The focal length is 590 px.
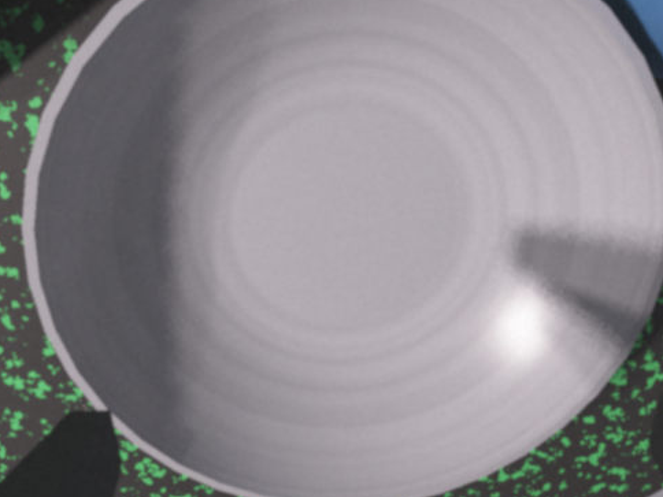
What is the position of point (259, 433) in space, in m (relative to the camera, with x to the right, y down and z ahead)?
(-0.026, 0.067, 0.213)

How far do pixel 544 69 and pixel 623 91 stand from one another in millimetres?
22

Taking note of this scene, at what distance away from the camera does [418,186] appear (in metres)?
0.20

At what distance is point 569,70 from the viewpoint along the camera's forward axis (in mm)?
166

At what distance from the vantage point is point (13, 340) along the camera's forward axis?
8.61 inches

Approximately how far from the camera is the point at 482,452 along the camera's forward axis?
0.21 meters

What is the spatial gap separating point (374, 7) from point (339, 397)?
0.14 meters

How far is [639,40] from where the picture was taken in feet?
0.55

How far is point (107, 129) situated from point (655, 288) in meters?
0.17

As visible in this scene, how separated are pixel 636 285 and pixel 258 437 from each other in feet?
0.45

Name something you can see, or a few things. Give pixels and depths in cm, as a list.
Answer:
- bowl (349,210): 20.4 cm

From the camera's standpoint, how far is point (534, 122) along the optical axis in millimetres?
184

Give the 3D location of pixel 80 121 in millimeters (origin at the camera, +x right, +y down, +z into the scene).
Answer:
(-67, -34, 155)

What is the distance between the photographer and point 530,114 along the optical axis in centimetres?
18.3

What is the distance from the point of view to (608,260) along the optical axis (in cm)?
19.0
